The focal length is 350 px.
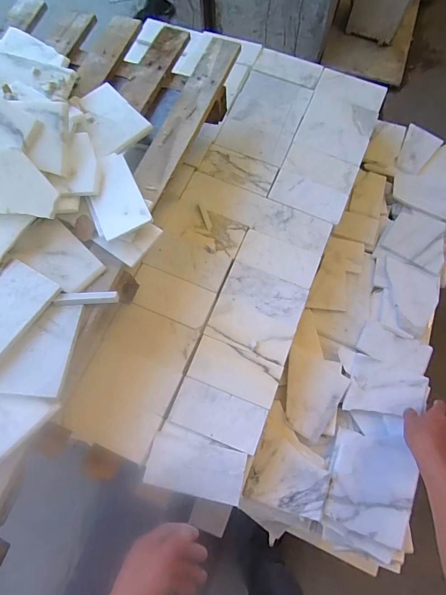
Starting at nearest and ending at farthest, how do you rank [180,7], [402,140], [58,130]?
[58,130]
[402,140]
[180,7]

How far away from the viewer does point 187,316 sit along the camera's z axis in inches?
24.83

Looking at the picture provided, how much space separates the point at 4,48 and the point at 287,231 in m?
0.613

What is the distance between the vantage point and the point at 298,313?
0.642 meters

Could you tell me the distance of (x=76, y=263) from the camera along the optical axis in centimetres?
51.9

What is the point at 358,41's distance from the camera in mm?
2010

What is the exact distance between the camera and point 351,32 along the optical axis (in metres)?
1.991

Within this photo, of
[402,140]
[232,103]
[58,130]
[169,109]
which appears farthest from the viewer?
[402,140]

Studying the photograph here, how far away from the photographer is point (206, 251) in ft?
2.202

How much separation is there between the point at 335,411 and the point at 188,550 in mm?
364

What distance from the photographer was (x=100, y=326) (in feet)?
1.992

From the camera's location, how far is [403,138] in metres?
0.935

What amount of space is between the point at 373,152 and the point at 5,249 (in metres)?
0.876

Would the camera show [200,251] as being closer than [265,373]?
No

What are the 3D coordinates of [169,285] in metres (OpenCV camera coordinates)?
(-0.099, -0.022, 0.647)

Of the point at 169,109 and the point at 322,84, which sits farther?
the point at 322,84

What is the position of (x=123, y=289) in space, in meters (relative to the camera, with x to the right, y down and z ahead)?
(-0.150, -0.012, 0.536)

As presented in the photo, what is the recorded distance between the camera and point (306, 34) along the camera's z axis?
5.755ft

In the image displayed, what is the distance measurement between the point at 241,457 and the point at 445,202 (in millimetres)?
771

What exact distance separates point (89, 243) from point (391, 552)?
0.717 meters

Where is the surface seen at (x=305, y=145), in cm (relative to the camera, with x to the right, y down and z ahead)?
(17.9, -33.1, 76.8)

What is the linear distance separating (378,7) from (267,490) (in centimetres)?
231.7

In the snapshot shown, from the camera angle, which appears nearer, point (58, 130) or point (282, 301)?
point (58, 130)
